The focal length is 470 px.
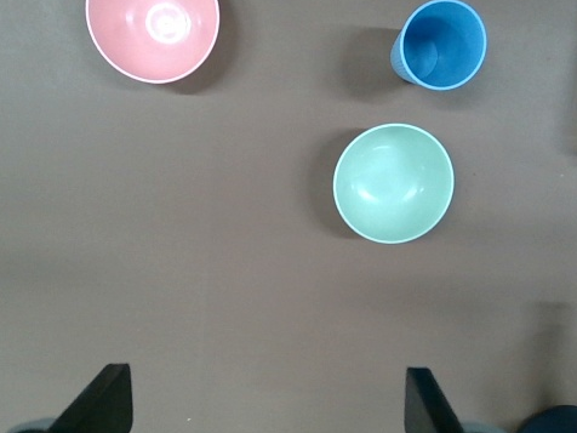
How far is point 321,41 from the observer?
535mm

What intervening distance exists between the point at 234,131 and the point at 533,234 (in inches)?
15.62

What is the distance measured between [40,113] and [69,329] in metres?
0.272

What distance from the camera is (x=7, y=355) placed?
62.0 centimetres

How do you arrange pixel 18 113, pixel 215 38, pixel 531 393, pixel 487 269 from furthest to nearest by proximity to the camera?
pixel 531 393 > pixel 487 269 > pixel 18 113 > pixel 215 38

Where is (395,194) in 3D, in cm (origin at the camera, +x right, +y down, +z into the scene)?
(13.0, -2.7, 56.5)

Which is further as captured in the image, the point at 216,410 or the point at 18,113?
the point at 216,410

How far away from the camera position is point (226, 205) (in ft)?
1.892

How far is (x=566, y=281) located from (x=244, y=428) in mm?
472

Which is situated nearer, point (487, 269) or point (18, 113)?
point (18, 113)

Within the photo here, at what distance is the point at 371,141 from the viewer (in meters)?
0.533

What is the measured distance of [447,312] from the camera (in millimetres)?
608

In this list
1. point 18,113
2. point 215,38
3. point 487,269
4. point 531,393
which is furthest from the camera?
point 531,393

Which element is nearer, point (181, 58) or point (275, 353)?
point (181, 58)

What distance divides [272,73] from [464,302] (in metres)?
0.379

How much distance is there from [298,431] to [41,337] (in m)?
0.361

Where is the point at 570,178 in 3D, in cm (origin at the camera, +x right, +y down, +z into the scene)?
(35.1, -4.7, 56.9)

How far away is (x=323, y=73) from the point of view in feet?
1.781

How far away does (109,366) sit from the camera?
14.8 cm

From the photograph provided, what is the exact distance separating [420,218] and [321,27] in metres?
0.248

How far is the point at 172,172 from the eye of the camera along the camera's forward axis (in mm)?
568

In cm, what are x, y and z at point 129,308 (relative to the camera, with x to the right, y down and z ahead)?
(-20.3, 11.7, 60.6)

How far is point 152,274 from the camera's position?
23.46 inches
